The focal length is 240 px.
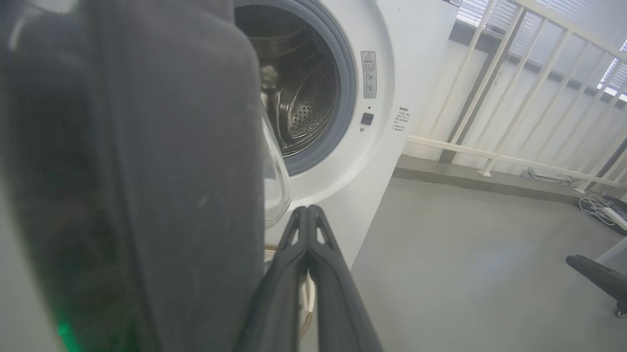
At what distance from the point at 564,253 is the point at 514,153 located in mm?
600

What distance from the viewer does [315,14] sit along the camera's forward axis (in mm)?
363

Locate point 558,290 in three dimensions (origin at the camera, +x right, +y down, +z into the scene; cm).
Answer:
(77.5, 37.2, 71.7)

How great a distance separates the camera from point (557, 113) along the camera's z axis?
1173mm

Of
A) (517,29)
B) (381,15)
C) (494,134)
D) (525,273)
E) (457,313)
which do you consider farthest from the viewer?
(494,134)

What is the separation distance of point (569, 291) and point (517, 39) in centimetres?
104.7

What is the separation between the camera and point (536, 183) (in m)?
1.318

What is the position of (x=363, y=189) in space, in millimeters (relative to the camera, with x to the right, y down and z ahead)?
(107, 37, 506)

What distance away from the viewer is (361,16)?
36.4 centimetres

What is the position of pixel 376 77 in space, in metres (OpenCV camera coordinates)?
(0.110, -0.163, 0.409)

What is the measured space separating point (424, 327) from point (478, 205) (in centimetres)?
80.5

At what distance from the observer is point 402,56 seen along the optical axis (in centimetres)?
38.7

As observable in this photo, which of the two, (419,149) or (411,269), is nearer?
(411,269)

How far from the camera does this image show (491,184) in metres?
1.275

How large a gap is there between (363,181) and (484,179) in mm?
1147

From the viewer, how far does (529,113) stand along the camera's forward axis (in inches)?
46.87

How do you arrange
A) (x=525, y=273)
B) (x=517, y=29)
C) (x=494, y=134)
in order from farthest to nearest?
(x=494, y=134), (x=517, y=29), (x=525, y=273)

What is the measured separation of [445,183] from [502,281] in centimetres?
62.7

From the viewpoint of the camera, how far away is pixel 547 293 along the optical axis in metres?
0.701

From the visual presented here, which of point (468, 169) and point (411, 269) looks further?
point (468, 169)

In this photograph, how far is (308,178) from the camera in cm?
49.5

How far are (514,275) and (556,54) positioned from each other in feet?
3.430

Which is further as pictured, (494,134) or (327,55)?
(494,134)
